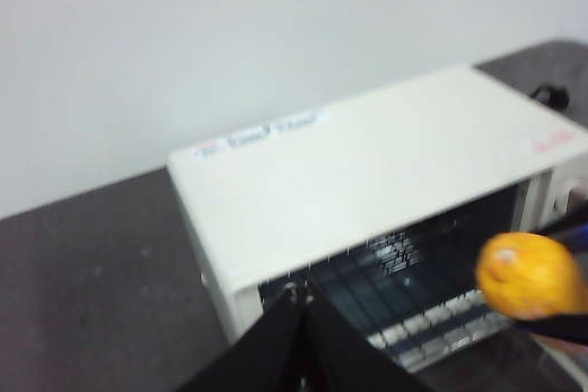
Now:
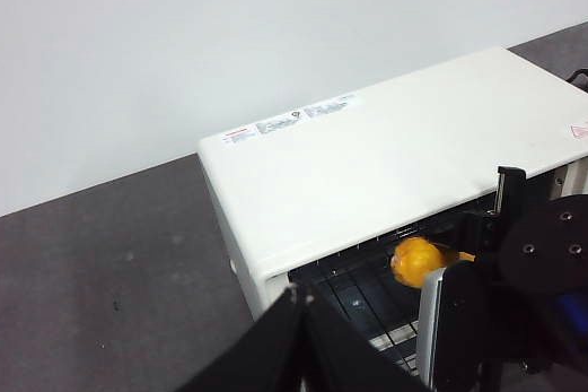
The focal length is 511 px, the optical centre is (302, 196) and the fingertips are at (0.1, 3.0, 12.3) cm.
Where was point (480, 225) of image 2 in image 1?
[445, 239]
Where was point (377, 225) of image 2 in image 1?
[347, 237]
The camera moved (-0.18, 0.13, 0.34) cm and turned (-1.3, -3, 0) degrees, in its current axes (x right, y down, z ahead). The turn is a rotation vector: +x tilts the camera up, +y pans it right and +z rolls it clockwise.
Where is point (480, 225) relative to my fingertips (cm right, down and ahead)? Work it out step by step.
In image 1: (445, 239)
Lens distortion: small
Corrected for the turn = (445, 239) rotated by (1.3, 3, 0) degrees = (474, 228)
Disparity in x = 474 - 480 = -6 px, too small to triangulate
Estimated depth ≈ 31.6 cm
Right of the camera = (x - centre x) · depth / focal length = (480 - 302) · 31.6 / 511 = 11.0 cm
Down from the camera = (y - centre y) · depth / focal length = (225 - 196) · 31.6 / 511 = 1.8 cm
From the fingertips = (right, down, depth) - fingertips = (11.0, 1.8, 31.6) - (0.1, 3.0, 12.3) = (10.9, -1.2, 19.3) cm
Between the fingers? no
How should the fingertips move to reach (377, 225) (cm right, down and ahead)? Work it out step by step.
In image 1: (347, 237)
Lens distortion: small
Corrected for the turn = (347, 237) rotated by (1.3, 3, 0) degrees = (374, 226)
Disparity in x = 374 - 377 = -3 px, too small to triangulate
Estimated depth ≈ 38.2 cm
Right of the camera = (x - centre x) · depth / focal length = (377 - 302) · 38.2 / 511 = 5.6 cm
Down from the camera = (y - centre y) · depth / focal length = (225 - 196) · 38.2 / 511 = 2.2 cm
From the fingertips = (right, down, depth) - fingertips = (5.6, 2.2, 38.2) - (0.1, 3.0, 12.3) = (5.5, -0.8, 25.9) cm
Between the fingers? no
